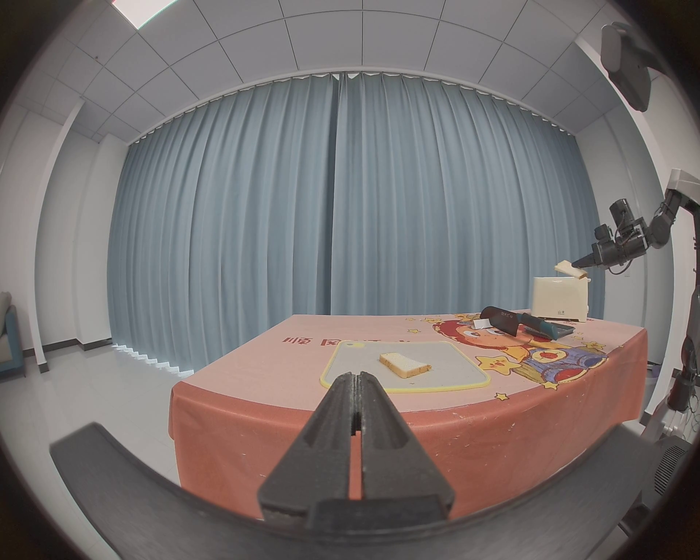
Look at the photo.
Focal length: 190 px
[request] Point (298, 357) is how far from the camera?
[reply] 1.1 feet.
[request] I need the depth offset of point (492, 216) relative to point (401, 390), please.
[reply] 3.3 feet.
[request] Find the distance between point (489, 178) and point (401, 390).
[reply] 5.7 feet.
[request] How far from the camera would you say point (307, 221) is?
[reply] 4.1 feet.
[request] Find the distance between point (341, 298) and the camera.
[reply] 4.1 feet.
